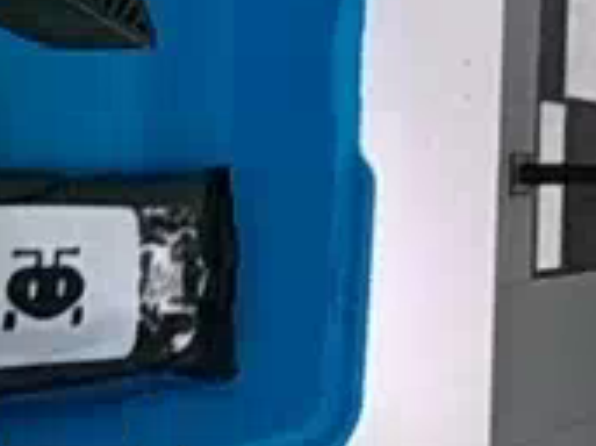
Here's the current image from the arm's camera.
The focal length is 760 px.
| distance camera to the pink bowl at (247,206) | Not found |
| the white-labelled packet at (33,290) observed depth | 10.6 inches |
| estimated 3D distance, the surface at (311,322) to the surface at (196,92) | 4.2 inches |
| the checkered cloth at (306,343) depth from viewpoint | Not in frame |
